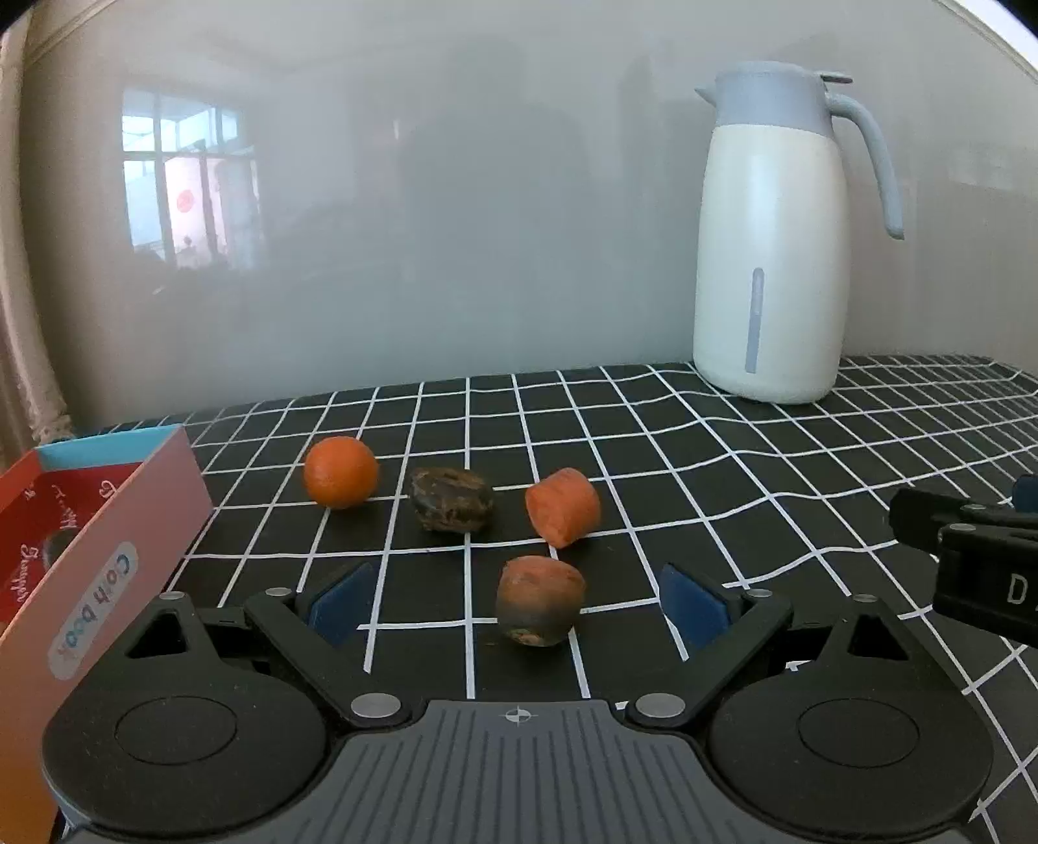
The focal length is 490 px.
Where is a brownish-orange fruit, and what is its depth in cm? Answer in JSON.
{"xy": [340, 470], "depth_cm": 23.4}
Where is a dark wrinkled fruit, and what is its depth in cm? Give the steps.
Location: (448, 499)
Edge pixels: (410, 500), (492, 500)
Size in the image = 492 - 410 = 82 px
Physical size: about 3.8 cm
Distance from the camera = focal length * physical size / size in the image = 490 * 3.8 / 82 = 22.7 cm
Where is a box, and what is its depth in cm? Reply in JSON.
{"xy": [135, 496], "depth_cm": 17.4}
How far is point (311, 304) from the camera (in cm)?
39.7
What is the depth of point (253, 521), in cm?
24.2
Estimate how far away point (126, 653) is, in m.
0.061
